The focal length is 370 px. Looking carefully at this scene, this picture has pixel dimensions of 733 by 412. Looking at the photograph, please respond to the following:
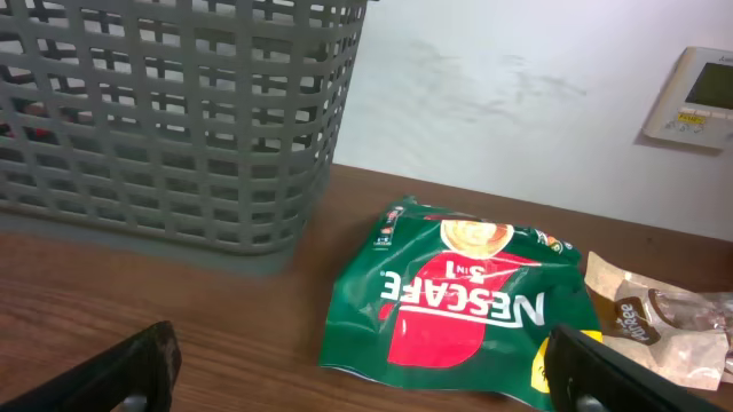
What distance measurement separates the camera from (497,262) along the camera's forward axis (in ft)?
0.986

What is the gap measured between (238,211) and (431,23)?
0.386 metres

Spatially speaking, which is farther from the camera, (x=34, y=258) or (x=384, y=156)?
(x=384, y=156)

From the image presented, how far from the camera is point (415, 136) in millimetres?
597

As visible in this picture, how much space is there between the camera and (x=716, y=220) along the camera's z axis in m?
0.587

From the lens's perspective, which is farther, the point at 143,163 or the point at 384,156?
the point at 384,156

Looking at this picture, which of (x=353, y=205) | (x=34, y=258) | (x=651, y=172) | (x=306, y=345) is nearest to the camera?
(x=306, y=345)

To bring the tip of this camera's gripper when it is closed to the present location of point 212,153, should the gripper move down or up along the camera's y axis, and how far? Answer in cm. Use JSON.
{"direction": "up", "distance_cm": 7.3}

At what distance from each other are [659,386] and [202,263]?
353mm

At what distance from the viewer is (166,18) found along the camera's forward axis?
0.221 metres

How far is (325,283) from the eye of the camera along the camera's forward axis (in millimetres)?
371

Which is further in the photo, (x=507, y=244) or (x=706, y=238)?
(x=706, y=238)

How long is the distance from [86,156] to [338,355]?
0.244 m

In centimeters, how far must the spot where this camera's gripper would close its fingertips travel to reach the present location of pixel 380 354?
18.4

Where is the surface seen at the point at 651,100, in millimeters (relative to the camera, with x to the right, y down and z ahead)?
(407, -148, 520)

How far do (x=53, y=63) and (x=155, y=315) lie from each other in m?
0.197

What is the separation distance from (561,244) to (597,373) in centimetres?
27.5

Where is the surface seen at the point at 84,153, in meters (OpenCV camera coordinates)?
(-0.214, -0.039, 0.282)

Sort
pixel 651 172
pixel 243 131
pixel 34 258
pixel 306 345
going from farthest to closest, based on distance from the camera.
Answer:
pixel 651 172, pixel 34 258, pixel 306 345, pixel 243 131

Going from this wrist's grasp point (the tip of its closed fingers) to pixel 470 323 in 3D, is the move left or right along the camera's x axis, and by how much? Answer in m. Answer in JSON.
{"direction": "right", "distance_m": 0.080}

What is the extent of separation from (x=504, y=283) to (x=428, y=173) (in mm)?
350

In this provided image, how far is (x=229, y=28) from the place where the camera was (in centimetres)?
22.4

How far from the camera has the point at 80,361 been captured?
0.260 metres

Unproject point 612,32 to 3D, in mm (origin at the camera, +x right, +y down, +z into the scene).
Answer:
(331, -229, 489)

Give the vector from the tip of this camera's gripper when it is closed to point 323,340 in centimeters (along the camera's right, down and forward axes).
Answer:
(-2.8, 6.2, 16.9)

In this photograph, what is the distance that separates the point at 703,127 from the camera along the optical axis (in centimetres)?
52.0

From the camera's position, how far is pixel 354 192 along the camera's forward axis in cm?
55.0
